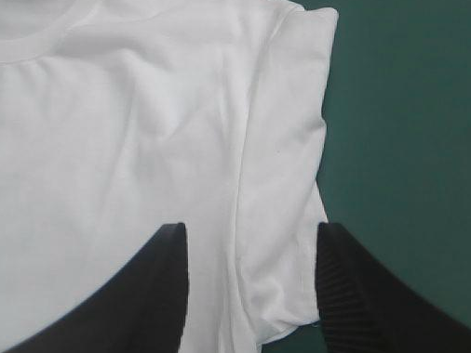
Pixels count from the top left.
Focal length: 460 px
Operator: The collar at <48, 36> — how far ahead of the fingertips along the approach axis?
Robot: ~11 inches
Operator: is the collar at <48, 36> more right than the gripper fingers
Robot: no
